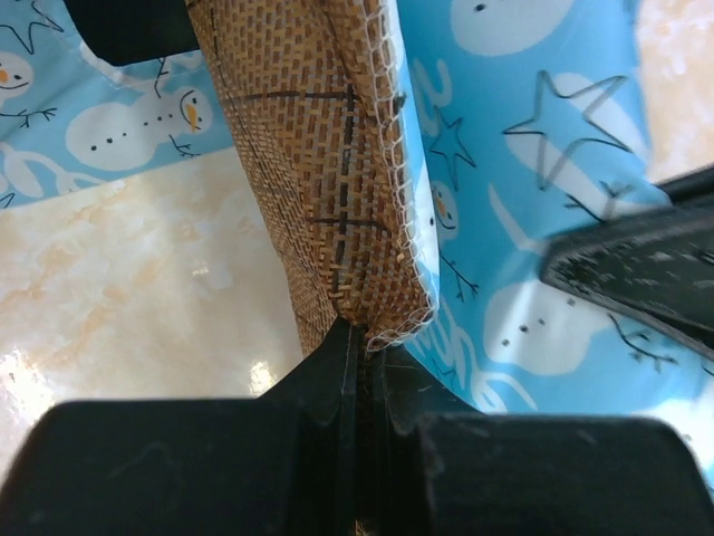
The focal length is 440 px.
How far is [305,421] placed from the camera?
0.04 meters

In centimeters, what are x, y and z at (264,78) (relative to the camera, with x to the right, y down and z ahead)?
(-2.7, -5.2, 11.9)

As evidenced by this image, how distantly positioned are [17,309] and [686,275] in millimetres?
260

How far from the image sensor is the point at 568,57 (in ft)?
0.34

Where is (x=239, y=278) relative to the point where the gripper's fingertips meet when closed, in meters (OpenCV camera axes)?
(-0.067, -0.014, 0.082)

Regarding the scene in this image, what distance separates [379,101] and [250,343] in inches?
6.79

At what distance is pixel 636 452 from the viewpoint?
31 mm

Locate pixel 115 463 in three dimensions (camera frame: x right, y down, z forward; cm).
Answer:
(-1.8, 1.4, 3.1)

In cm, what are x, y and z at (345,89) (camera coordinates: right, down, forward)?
(-0.4, -4.2, 10.2)

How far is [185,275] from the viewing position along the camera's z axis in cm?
22.4

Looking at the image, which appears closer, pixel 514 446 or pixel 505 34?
pixel 514 446

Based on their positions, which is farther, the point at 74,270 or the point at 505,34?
the point at 74,270

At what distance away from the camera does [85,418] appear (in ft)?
0.11

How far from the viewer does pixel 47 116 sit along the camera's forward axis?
0.19 m

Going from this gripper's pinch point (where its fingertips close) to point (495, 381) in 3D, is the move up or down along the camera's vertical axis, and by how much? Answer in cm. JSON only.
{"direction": "down", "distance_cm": 1.9}

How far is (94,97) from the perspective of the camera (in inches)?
7.66

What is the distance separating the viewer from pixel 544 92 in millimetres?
109

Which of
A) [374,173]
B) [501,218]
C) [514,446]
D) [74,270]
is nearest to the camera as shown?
[514,446]

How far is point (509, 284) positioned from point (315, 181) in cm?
6.4

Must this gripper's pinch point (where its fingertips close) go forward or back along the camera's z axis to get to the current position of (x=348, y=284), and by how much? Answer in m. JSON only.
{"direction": "back", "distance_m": 0.035}

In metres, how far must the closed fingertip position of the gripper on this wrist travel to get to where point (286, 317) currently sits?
0.10

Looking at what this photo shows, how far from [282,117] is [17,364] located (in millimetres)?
188

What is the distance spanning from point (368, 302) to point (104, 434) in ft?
0.27

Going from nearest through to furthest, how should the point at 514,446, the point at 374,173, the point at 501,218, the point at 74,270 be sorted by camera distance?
the point at 514,446
the point at 374,173
the point at 501,218
the point at 74,270

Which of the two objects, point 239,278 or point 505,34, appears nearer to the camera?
point 505,34

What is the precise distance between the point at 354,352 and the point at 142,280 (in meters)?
0.16

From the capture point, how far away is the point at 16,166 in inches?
7.68
